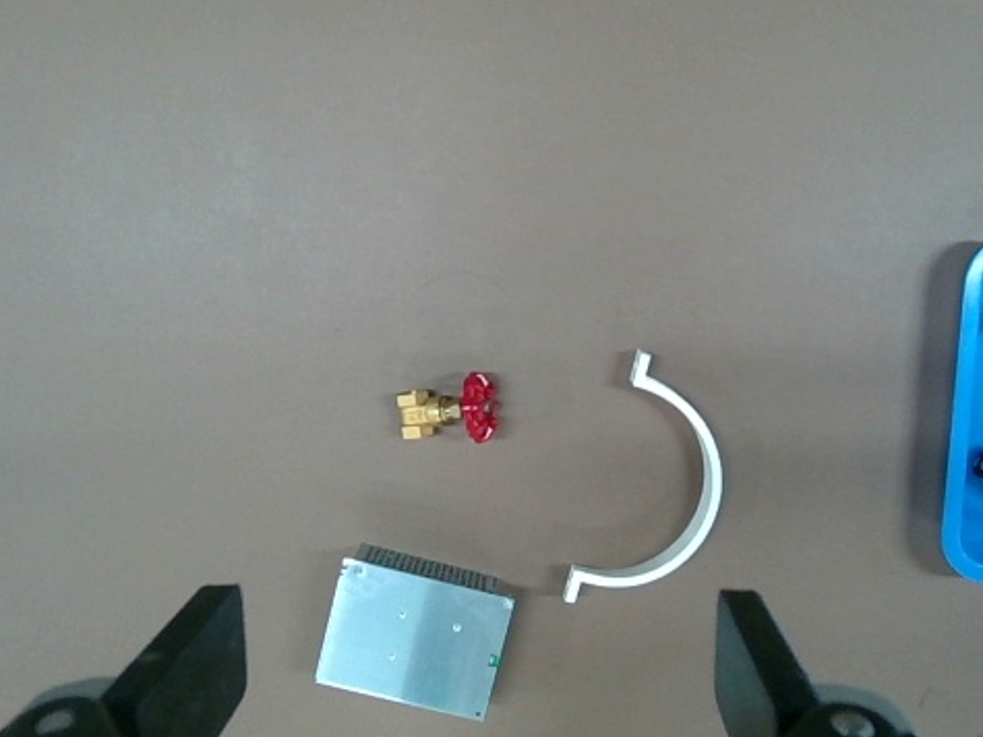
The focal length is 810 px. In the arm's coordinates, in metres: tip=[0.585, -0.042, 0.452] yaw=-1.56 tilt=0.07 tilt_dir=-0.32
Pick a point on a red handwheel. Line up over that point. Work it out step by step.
Red handwheel: pixel (479, 392)
Where the gripper would land: (504, 398)
Error right in the image ≈ -0.018 m
Error up in the image ≈ 0.008 m
Image right, in the arm's axes = (cos(yaw), sin(yaw)) = (cos(-1.56), sin(-1.56)) = (0.011, -1.000)
Image up, in the arm's axes = (-sin(yaw), cos(yaw)) = (1.000, 0.011)
Move = error right * image right + error up * image up = -0.018 * (0.011, -1.000) + 0.008 * (1.000, 0.011) = (0.008, 0.018) m
Goal = tip + move = (0.585, -0.042) + (0.008, 0.018) = (0.593, -0.024) m
Length of the move = sqrt(0.008^2 + 0.018^2) = 0.01970 m
Lined up to begin with (within 0.02 m)? 0.01970 < 0.02, so yes
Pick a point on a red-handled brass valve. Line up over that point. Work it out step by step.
Red-handled brass valve: pixel (425, 413)
Where the gripper would land: (504, 398)
Error right in the image ≈ -0.059 m
Error up in the image ≈ -0.007 m
Image right, in the arm's axes = (cos(yaw), sin(yaw)) = (cos(-1.56), sin(-1.56)) = (0.011, -1.000)
Image up, in the arm's axes = (-sin(yaw), cos(yaw)) = (1.000, 0.011)
Move = error right * image right + error up * image up = -0.059 * (0.011, -1.000) + (-0.007) * (1.000, 0.011) = (-0.008, 0.059) m
Goal = tip + move = (0.585, -0.042) + (-0.008, 0.059) = (0.577, 0.017) m
Length of the move = sqrt((-0.008)^2 + 0.059^2) = 0.060 m
Lined up to begin with (within 0.02 m)? 0.060 >= 0.02, so no
